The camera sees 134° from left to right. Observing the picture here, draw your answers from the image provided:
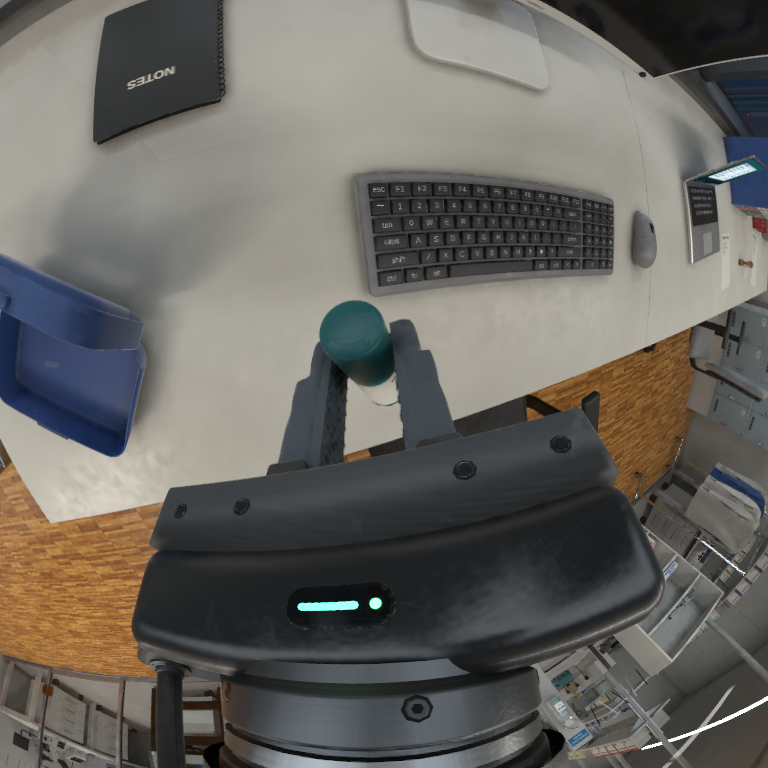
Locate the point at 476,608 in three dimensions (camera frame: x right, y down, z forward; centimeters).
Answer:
(1.4, 3.4, 4.0)

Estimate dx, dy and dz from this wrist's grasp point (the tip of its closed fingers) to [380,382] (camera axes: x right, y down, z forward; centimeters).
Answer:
(0.6, 1.7, -0.8)

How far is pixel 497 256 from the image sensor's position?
0.37 metres

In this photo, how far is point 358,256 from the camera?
1.105 feet

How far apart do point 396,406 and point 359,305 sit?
0.09m

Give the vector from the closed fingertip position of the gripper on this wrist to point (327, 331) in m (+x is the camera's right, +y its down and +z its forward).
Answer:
(-0.013, -0.002, -0.036)

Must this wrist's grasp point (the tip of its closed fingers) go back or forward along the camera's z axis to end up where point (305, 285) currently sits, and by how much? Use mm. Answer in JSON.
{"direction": "forward", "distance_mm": 177}

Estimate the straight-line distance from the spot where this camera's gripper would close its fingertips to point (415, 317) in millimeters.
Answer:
242

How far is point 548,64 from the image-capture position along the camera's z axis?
0.30 metres

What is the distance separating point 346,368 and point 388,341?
1.9 cm

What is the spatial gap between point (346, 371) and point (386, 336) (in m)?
0.02

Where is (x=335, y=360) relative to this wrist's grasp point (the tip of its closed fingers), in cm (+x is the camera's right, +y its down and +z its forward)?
(-1.0, 0.9, -3.4)

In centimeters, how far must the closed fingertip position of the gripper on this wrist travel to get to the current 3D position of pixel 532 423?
10.0

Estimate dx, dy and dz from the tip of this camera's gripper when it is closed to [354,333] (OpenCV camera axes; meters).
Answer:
(-0.003, 0.000, -0.038)

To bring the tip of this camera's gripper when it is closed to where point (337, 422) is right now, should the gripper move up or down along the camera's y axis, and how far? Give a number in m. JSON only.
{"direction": "down", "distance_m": 0.031}

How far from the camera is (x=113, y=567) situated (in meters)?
1.10

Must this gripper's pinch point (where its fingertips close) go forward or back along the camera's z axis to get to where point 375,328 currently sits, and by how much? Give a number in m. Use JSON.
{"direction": "back", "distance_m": 0.039}

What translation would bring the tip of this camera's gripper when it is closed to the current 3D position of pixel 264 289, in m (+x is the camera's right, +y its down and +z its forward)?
(-0.117, -0.081, 0.164)

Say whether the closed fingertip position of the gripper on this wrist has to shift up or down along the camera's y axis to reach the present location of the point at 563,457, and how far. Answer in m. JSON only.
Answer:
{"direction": "down", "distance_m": 0.032}

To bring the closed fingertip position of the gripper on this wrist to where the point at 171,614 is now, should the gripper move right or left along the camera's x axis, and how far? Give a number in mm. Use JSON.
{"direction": "left", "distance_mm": 37}
